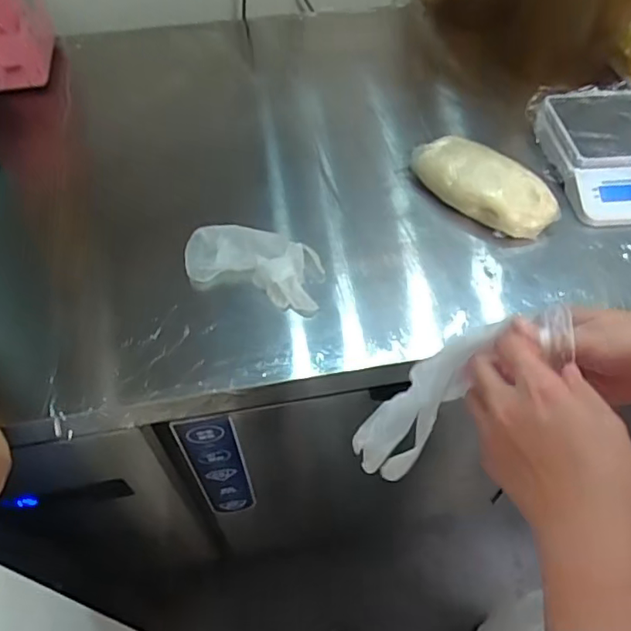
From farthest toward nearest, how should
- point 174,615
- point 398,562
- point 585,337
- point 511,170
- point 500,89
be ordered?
point 398,562 > point 174,615 > point 500,89 > point 511,170 > point 585,337

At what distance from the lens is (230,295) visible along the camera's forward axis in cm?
67.6

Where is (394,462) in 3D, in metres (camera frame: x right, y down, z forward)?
(0.055, 0.101, 0.388)

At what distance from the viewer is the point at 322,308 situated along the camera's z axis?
2.173ft

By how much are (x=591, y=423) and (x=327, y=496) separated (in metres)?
0.750

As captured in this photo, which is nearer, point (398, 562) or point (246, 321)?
point (246, 321)

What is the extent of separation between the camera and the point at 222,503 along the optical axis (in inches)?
35.35

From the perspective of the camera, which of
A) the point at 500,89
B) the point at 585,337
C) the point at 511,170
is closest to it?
the point at 585,337

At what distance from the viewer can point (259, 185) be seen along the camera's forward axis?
157.9 centimetres

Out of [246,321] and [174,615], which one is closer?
[246,321]

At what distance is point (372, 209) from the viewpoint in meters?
0.751

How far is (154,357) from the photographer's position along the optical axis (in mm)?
617

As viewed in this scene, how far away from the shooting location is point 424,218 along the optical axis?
745 millimetres

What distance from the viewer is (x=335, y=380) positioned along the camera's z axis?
0.624 meters

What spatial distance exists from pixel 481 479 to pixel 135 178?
1.109m

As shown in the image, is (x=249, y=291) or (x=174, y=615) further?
(x=174, y=615)

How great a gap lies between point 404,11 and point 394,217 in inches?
27.22

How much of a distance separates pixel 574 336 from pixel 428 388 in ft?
0.342

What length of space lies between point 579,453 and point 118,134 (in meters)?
1.323

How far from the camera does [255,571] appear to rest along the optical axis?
1.202 metres

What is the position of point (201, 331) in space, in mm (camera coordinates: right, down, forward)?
(-132, 18, 645)

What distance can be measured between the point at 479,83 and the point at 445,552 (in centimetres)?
100.5

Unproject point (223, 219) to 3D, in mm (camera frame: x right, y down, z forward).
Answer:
(-286, -299, 1709)
